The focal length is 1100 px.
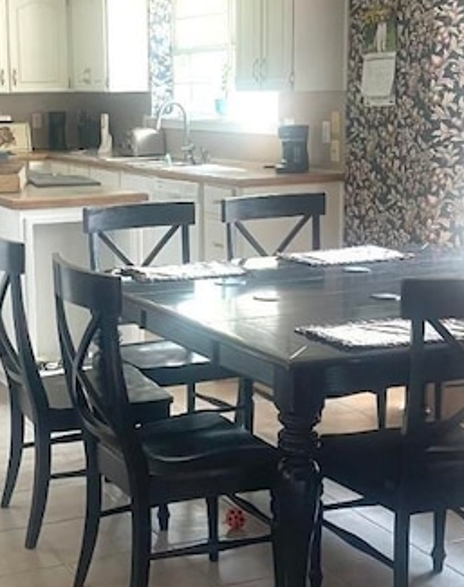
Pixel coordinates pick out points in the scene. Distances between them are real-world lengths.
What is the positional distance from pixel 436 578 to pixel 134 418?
1040 mm

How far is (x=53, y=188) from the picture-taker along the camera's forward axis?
17.8ft

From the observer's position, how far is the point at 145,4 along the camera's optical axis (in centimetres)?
766

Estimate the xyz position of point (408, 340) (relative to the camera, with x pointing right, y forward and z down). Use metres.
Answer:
(0.44, 2.84, 0.12)

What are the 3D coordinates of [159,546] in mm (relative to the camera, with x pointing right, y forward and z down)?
(-231, 3512, 793)

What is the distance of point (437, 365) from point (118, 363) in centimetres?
80

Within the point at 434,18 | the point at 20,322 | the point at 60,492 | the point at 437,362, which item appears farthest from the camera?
the point at 434,18

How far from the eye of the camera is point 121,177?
6.73m

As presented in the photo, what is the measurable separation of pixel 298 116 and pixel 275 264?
228 centimetres

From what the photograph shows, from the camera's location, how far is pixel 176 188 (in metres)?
6.03

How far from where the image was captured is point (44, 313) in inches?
205

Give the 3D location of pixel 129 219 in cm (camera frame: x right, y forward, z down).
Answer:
(-40, 423, -29)

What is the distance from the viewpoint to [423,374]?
2724 millimetres

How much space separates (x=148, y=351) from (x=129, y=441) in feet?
3.64

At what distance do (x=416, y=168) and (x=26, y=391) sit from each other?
240cm

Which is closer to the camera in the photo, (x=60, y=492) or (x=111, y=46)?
(x=60, y=492)

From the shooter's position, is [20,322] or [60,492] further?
[60,492]

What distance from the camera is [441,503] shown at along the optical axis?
9.41ft

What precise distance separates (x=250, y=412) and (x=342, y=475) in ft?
3.27

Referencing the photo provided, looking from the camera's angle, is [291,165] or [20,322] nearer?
[20,322]

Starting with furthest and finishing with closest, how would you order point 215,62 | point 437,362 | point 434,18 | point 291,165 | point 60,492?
point 215,62 > point 291,165 > point 434,18 > point 60,492 > point 437,362

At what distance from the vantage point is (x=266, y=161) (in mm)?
6400

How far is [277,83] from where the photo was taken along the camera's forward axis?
5679mm
